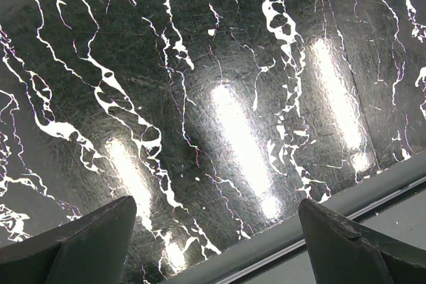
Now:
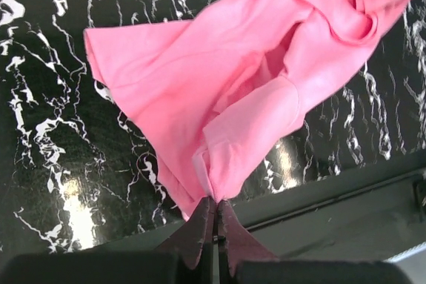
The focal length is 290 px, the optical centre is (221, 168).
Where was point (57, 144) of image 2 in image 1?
[15, 210]
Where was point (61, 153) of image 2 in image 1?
[24, 220]
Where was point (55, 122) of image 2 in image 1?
[3, 184]
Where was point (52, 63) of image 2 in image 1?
out of view
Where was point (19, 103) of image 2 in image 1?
out of view
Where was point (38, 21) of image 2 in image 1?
out of view
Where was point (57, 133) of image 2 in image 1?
[10, 196]
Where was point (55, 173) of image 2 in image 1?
hidden
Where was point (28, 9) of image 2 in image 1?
out of view
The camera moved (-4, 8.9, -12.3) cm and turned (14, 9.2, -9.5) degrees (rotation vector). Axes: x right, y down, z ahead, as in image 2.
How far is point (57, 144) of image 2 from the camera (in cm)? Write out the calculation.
In image 1: (15, 210)
Lens distortion: small
Corrected for the turn = (15, 210) rotated by (-14, -9.2, 9.5) degrees = (-92, 251)
Parallax in x = -92 - 57 = -149 px
Pixels from centre = -92 - 221 = -313 px
Depth = (focal length * move right - pixels from centre * move ahead) / parallax = (290 * (-4) - (-313) * (-12.3)) / (-149) = (-1160 - 3849.9) / (-149) = -5009.9 / (-149) = 33.6 cm
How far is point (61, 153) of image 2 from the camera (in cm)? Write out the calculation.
In image 1: (24, 220)
Lens distortion: small
Corrected for the turn = (24, 220) rotated by (-14, -9.2, 9.5) degrees = (-85, 265)
Parallax in x = -85 - 61 = -146 px
Pixels from centre = -85 - 221 = -306 px
Depth = (focal length * move right - pixels from centre * move ahead) / parallax = (290 * (-4) - (-306) * (-12.3)) / (-146) = (-1160 - 3763.8) / (-146) = -4923.8 / (-146) = 33.7 cm
